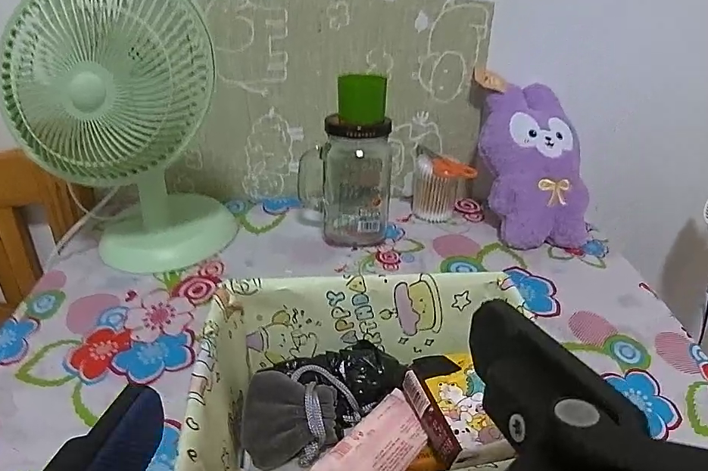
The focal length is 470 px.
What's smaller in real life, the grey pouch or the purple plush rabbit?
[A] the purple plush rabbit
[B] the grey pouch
[B]
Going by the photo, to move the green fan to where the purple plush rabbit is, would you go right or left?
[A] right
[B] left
[A]
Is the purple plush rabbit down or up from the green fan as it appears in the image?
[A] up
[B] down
[B]
